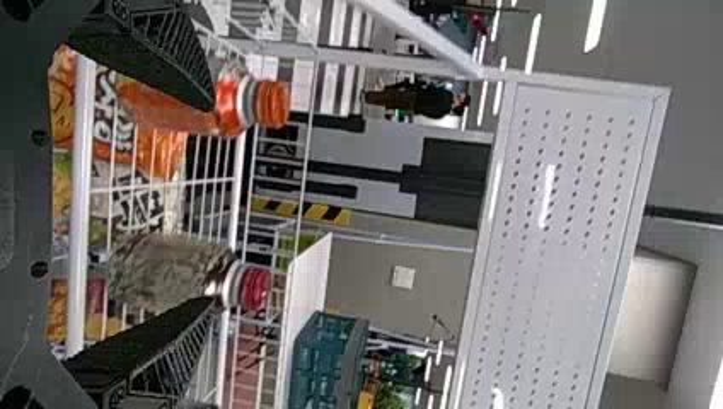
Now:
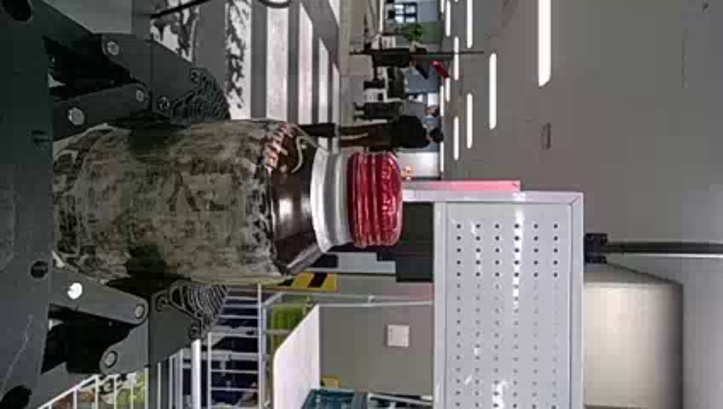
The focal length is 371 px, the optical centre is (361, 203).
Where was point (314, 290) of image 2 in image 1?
[327, 222]
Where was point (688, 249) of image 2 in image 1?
[722, 221]
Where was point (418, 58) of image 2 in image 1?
[458, 10]
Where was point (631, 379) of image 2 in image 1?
[625, 348]
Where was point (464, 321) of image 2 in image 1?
[515, 212]
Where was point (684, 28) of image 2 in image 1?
out of view
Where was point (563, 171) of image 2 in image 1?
hidden
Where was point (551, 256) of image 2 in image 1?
[620, 155]
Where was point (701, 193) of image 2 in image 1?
out of view
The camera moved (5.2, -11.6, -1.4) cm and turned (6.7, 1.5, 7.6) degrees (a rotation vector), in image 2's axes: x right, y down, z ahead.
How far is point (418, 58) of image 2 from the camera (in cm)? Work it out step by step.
Match in image 1: (458, 10)
Lens distortion: small
Corrected for the turn = (458, 10) rotated by (-6.7, -1.5, -7.6) degrees = (421, 53)
Parallax in y = 53 - 58 = -5 px, too small to triangulate
Estimated depth ≈ 637.4 cm
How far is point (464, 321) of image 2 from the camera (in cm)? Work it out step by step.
Match in image 1: (515, 212)
Lens distortion: small
Corrected for the turn = (515, 212) rotated by (-6.7, -1.5, -7.6) degrees = (507, 235)
Parallax in y = 235 - 321 = -86 px
Pixels from centre = 235 - 203 = 32 px
Depth = (focal length * move down - pixels from centre * move ahead) / parallax = (371 * (-11.6) - 32 * (-1.4)) / (-86) = (-4303.6 - (-44.8)) / (-86) = -4258.8 / (-86) = 49.5 cm
